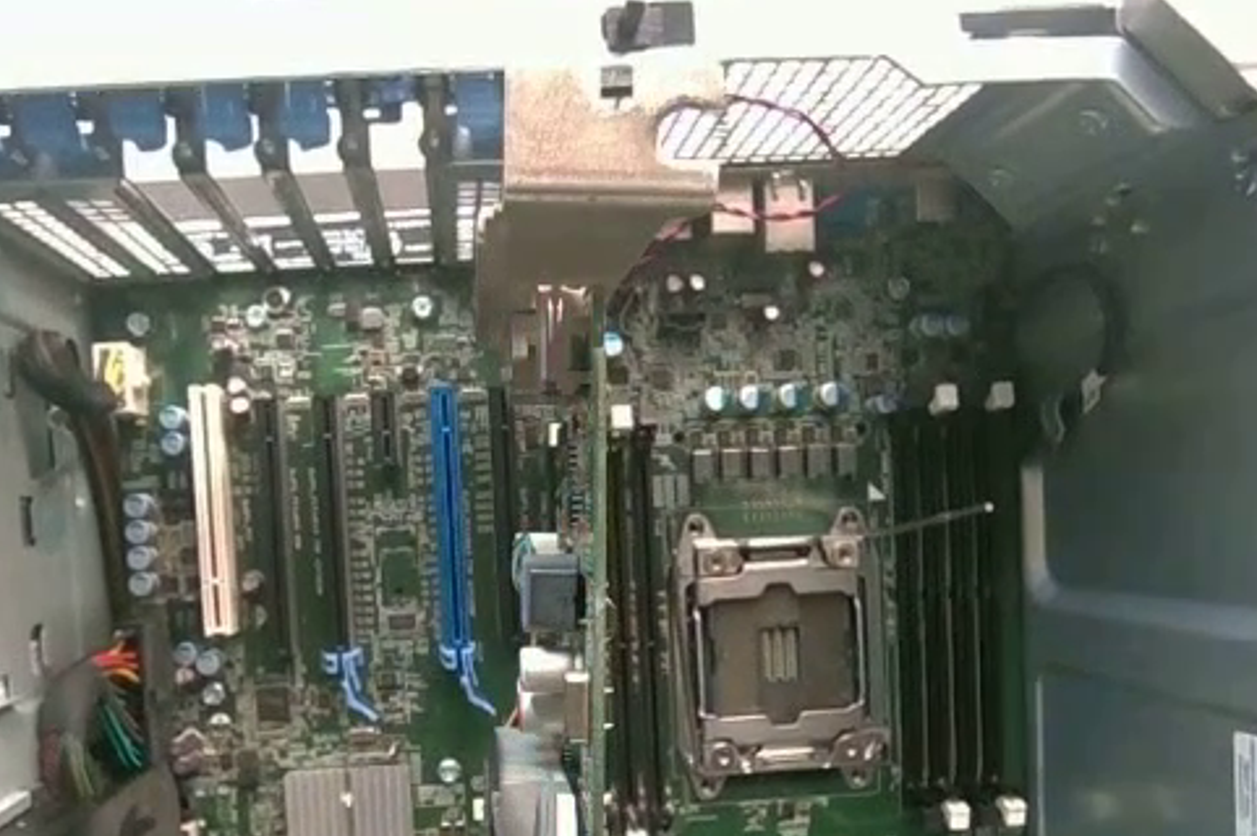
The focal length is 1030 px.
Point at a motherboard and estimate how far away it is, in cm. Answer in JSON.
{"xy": [380, 531], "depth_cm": 36.6}
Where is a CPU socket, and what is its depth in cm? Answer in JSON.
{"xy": [774, 610], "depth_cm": 36.9}
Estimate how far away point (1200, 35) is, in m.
0.22
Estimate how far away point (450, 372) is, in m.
0.36
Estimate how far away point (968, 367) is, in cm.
36.6
